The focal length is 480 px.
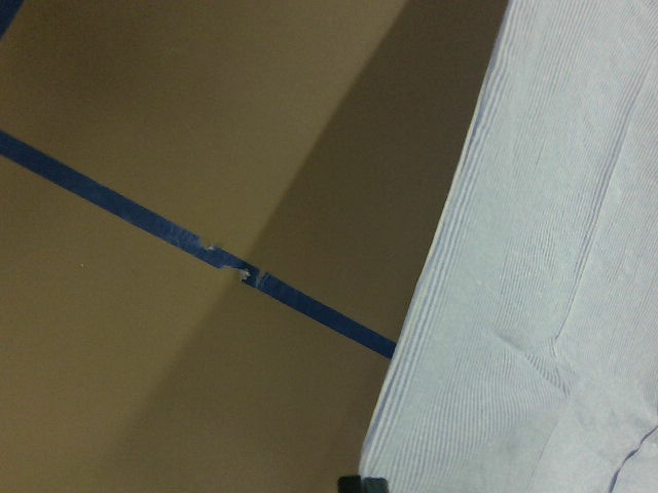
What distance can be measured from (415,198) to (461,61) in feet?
0.256

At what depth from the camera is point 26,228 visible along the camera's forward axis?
21.4cm

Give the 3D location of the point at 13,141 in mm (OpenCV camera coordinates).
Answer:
(-138, -47, 209)

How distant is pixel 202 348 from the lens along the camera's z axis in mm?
243

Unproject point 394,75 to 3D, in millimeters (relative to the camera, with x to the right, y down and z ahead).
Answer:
(34, -92, 253)

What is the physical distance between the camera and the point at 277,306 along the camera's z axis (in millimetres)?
254

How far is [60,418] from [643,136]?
0.352 m

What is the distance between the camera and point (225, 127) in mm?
237

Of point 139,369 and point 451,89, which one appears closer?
point 139,369

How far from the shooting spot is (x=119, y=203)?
224mm

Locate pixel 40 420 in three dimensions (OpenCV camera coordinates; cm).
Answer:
(-13.8, 8.2, 22.7)

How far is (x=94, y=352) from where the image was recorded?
0.753ft

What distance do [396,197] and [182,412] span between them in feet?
0.523

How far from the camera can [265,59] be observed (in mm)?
236

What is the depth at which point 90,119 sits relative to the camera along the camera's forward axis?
0.220 meters

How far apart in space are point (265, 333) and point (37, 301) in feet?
0.355

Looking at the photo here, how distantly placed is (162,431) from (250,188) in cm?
13.2

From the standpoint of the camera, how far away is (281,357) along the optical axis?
0.258 meters

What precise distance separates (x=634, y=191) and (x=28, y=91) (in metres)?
0.324

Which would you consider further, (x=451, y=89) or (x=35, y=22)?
(x=451, y=89)

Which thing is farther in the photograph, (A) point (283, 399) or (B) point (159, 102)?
(A) point (283, 399)
